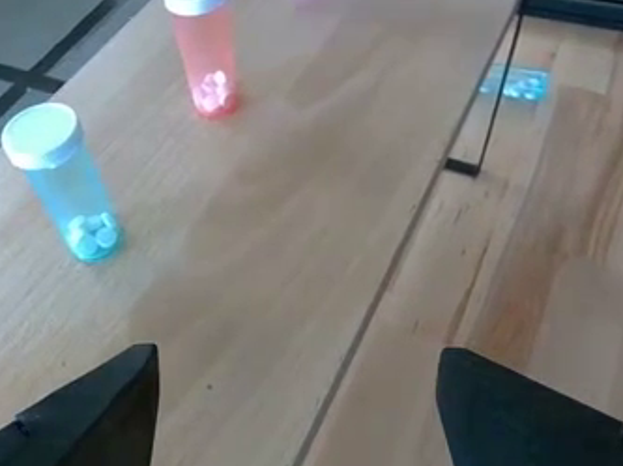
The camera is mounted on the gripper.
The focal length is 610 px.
Prompt: So how far away from us is the cap @ (45, 133) in this picture, in centimetres? Return JSON.
Response: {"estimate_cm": 20.1}

Prompt: Width of the cap @ (45, 133) please. Report lengths in centimetres. Return JSON.
Response: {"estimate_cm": 2.7}

